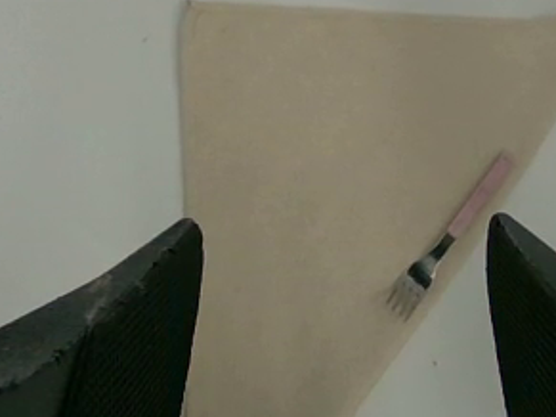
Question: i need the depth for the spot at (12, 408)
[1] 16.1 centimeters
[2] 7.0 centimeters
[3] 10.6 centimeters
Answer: [2] 7.0 centimeters

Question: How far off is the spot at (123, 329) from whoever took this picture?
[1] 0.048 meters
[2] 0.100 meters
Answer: [2] 0.100 meters

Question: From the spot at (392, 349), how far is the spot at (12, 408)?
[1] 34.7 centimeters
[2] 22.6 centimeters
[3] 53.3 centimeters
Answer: [3] 53.3 centimeters

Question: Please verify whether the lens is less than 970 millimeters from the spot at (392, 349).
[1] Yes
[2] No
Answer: [1] Yes

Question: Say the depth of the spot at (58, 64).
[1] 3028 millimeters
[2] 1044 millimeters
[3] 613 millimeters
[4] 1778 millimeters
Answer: [3] 613 millimeters

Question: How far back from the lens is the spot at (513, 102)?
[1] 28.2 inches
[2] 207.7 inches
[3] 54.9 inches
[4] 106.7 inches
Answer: [1] 28.2 inches

